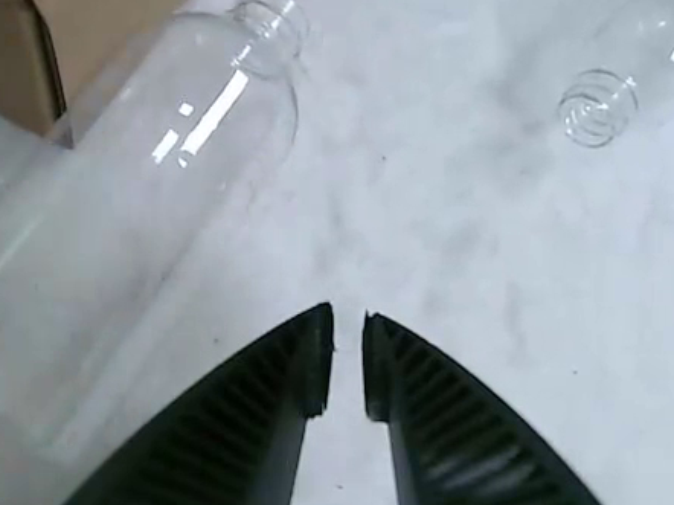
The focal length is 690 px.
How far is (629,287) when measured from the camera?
0.669ft

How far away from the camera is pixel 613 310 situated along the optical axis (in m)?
0.20

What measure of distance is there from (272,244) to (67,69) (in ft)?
0.20

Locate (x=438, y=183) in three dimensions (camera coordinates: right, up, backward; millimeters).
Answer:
(30, 20, -199)

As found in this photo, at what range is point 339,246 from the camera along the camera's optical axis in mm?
184

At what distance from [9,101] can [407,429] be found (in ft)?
0.39

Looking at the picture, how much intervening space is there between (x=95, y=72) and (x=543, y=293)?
0.13m

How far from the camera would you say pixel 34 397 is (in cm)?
15.4

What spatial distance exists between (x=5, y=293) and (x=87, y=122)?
46mm

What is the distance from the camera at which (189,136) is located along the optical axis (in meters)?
0.18

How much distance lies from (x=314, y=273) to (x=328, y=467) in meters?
0.05

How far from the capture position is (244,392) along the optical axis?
0.11m

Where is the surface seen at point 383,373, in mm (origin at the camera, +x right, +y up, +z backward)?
(8, -21, -122)

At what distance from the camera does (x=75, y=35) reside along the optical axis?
14.4 centimetres

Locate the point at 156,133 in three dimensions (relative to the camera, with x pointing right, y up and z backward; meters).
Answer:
(-0.047, 0.031, -0.182)

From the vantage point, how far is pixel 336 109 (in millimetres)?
199

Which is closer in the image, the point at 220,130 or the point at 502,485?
the point at 502,485

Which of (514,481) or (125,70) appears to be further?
(125,70)

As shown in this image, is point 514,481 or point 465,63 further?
point 465,63

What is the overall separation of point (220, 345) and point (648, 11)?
167 millimetres

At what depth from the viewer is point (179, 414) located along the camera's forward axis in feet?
0.35
